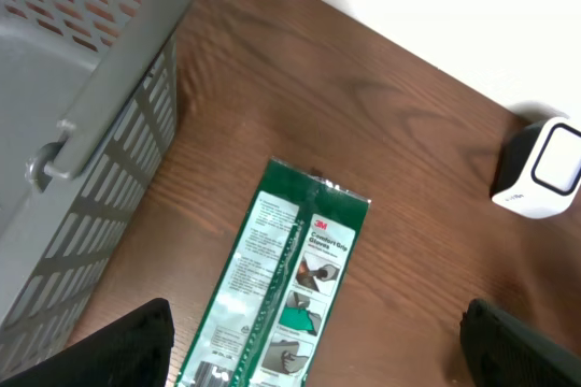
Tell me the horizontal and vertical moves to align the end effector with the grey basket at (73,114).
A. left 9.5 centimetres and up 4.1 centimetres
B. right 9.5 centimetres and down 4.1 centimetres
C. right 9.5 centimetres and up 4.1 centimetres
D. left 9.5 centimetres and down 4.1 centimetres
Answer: A.
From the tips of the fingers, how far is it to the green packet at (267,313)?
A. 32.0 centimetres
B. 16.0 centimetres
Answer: A.
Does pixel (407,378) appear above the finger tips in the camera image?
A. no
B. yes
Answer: A.
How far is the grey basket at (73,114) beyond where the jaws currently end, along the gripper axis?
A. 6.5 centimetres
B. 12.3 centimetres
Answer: A.
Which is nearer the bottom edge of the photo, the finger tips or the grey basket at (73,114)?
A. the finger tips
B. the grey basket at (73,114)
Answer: A.
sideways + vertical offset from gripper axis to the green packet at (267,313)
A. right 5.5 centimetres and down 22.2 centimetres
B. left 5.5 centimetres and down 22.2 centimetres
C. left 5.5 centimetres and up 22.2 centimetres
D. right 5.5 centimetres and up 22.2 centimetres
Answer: B.
